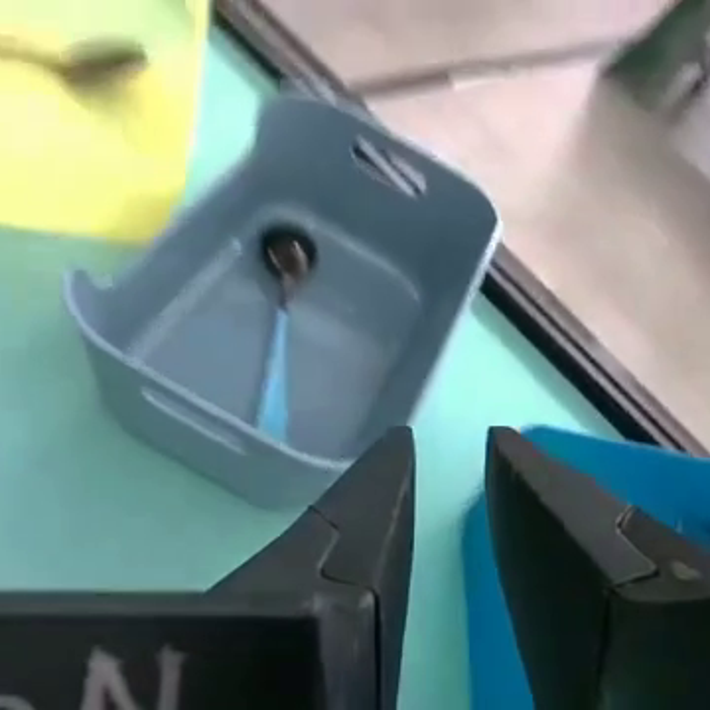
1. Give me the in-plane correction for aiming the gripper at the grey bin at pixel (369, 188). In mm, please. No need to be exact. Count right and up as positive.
[-31, 12]
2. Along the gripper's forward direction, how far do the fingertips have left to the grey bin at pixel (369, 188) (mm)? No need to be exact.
288
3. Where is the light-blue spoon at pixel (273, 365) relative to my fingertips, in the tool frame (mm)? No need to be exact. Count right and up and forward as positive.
[-78, -68, 212]
